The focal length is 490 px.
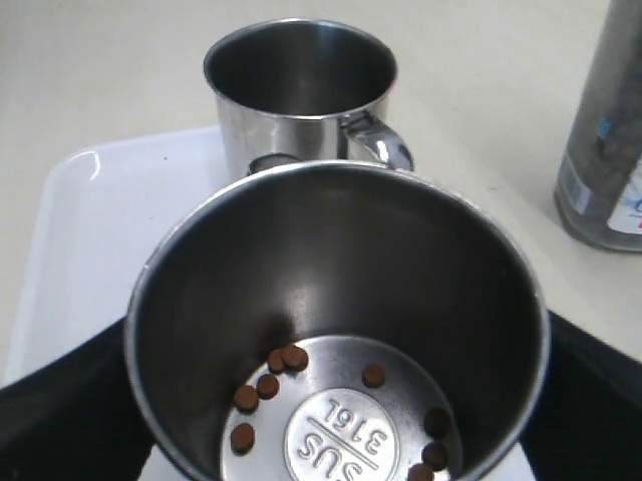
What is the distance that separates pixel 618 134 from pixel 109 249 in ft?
0.780

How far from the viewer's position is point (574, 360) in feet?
0.270

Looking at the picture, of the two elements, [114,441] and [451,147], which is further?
[451,147]

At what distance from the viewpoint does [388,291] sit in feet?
0.410

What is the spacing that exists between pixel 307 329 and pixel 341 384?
0.027 metres

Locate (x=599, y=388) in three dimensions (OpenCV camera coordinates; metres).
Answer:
(0.043, 0.026, 0.077)

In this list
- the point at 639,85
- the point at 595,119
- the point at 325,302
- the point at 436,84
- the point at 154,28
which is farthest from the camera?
the point at 154,28

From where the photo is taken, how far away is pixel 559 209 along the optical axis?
0.848 feet

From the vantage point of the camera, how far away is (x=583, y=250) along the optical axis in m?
0.241

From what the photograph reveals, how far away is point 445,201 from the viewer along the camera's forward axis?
0.348 ft

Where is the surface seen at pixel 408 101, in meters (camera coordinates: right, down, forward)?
(0.062, -0.083, 0.346)

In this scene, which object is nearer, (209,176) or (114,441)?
(114,441)

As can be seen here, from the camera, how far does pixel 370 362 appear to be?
0.274 feet

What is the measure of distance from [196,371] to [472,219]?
0.221 feet

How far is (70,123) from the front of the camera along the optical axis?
1.112ft

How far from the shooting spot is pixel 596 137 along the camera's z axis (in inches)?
8.47

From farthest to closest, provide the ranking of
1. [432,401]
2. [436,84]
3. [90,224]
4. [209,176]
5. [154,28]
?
[154,28]
[436,84]
[209,176]
[90,224]
[432,401]

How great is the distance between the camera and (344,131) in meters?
0.197

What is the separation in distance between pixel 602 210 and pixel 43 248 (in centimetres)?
26.4

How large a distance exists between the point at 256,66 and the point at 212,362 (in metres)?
0.174

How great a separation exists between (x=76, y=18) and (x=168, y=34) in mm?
105

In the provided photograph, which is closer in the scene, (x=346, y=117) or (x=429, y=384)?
(x=429, y=384)

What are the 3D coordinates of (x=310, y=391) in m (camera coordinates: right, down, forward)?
(-0.001, 0.025, 0.074)
